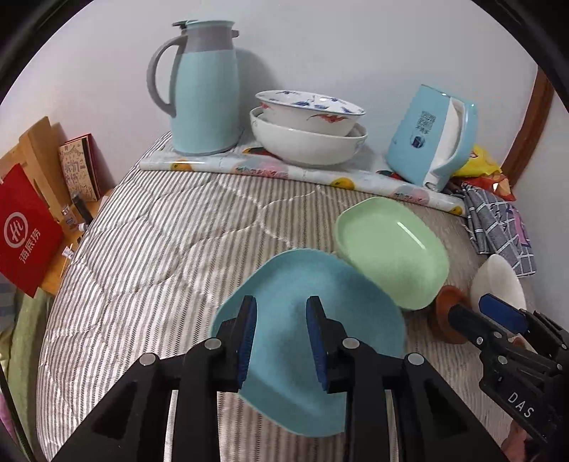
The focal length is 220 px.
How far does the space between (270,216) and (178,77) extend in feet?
0.859

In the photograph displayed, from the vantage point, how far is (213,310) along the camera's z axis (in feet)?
0.621

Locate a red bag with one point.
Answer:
(25, 231)

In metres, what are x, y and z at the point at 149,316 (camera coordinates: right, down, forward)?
(-0.126, 0.066, 0.175)

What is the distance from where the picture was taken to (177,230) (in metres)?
0.240

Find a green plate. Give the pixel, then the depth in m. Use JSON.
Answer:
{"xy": [391, 248], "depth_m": 0.257}

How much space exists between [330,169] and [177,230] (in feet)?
0.766

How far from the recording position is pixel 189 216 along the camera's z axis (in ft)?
0.831

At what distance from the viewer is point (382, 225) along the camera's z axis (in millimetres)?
278

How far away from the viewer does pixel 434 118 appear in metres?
0.256

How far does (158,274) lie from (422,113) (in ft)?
1.521

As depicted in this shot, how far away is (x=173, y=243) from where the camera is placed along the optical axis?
0.229 m

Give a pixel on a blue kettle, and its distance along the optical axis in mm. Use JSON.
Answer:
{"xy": [430, 139], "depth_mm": 278}

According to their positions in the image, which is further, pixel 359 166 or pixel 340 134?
pixel 359 166

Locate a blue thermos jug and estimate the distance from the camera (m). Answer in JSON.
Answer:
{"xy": [202, 92], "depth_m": 0.252}

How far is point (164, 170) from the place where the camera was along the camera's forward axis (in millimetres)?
299

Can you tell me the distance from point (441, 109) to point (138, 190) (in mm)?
513

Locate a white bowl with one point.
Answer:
(498,280)

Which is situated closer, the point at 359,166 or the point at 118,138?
the point at 359,166

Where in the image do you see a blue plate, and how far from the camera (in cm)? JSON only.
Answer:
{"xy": [338, 291], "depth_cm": 19.1}

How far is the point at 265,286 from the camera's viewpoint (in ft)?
0.621

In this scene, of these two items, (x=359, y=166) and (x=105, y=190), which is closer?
(x=359, y=166)

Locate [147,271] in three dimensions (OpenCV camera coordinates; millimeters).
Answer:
(-143, 26, 202)
